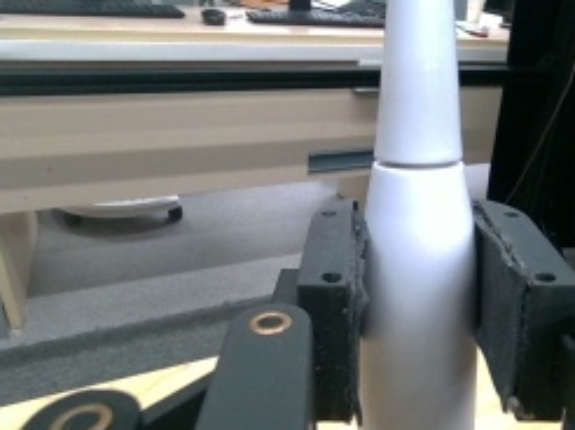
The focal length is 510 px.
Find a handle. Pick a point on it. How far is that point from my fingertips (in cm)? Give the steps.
Where the fingertips would meet: at (406, 248), depth: about 11.4 cm
Handle: at (417, 321), depth: about 9.6 cm
Ahead = object depth - fingertip depth = 9.6 - 11.4 = -1.8 cm
Right of the fingertips: about 0.1 cm
Down from the fingertips: about 1.3 cm
Distance = sqrt(ahead^2 + right^2 + down^2) = sqrt((-1.8)^2 + 0.1^2 + 1.3^2) = 2.2 cm
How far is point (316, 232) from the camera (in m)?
0.093
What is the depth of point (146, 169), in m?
1.241
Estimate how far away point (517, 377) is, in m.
0.080
